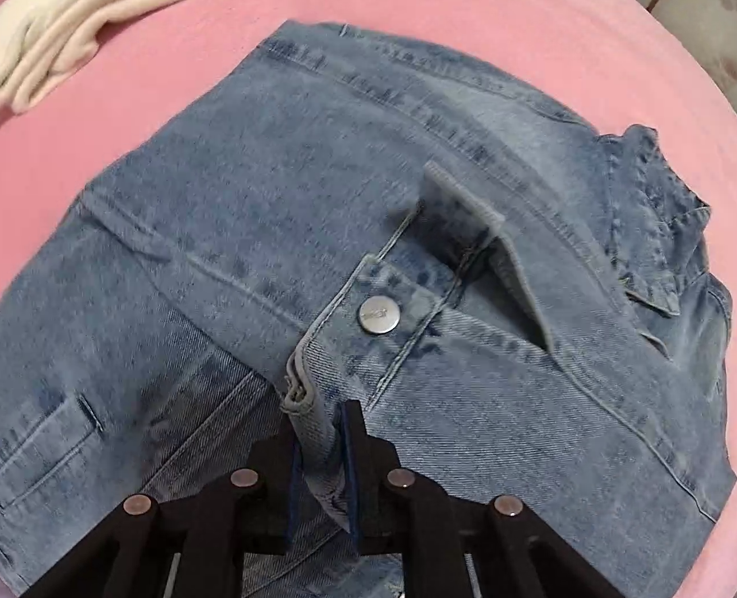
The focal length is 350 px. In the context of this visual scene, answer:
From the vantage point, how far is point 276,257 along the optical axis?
16.0cm

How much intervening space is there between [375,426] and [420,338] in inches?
1.72

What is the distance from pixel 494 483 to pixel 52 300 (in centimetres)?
25.7

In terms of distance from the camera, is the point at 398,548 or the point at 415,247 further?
the point at 415,247

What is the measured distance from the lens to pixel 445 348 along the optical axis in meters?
0.159

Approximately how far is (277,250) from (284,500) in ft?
0.378

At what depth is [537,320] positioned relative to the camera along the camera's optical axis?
6.70 inches

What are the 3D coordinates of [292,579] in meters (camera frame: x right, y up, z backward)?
(-0.032, -0.133, -0.127)

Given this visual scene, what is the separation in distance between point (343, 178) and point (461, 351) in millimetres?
104

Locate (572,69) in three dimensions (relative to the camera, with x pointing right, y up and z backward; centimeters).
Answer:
(24.1, 26.4, -29.0)

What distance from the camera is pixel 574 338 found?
0.173m

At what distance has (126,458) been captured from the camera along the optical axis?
13.2 cm

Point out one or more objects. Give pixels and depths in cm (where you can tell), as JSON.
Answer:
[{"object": "welt pocket", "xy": [45, 450], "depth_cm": 11.8}, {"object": "pink bed", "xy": [45, 141]}, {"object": "denim jacket", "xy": [230, 237], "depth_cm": 16.1}, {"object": "folded cream garment", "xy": [81, 26]}, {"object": "metal snap button", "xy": [378, 314]}]

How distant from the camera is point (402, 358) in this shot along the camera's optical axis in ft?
0.506

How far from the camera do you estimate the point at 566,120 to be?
0.255 meters

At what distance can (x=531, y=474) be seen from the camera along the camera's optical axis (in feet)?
0.481

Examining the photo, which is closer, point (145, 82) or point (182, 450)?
point (182, 450)

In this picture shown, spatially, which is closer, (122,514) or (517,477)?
(122,514)
